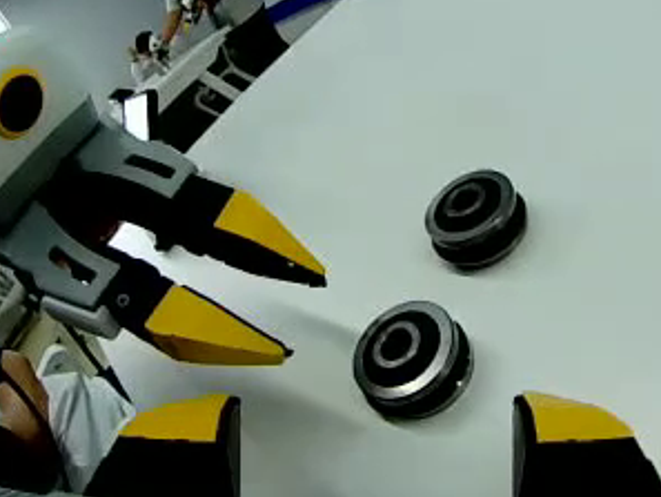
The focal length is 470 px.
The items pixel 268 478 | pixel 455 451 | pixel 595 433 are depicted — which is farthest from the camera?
pixel 268 478

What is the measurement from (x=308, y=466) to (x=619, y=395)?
4.68 inches

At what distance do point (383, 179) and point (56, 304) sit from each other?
0.197 m

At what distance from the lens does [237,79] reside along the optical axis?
2.168m

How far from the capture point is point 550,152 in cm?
20.8

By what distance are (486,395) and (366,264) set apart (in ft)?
0.343

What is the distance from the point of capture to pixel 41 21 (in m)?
3.313

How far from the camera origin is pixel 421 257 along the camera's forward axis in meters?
0.219

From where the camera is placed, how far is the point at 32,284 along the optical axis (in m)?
0.168

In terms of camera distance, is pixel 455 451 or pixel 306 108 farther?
pixel 306 108

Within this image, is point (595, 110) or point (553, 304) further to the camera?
point (595, 110)

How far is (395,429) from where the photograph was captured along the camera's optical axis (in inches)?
6.54

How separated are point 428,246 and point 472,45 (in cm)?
20.6

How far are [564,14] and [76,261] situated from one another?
345 mm

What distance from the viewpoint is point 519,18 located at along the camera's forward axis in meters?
0.320

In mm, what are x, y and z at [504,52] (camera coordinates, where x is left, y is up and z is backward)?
(-123, 138, -298)

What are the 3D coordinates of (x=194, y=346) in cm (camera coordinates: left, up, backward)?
(4.7, -3.5, -15.6)

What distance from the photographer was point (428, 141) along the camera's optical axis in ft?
0.925

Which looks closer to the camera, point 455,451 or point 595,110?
point 455,451

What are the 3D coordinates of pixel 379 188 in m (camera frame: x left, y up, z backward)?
(-0.029, 0.036, -0.280)

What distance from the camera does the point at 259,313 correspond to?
0.271 meters

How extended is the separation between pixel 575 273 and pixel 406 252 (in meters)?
0.088

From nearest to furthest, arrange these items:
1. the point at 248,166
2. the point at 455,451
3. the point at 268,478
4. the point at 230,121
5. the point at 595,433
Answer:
the point at 595,433
the point at 455,451
the point at 268,478
the point at 248,166
the point at 230,121
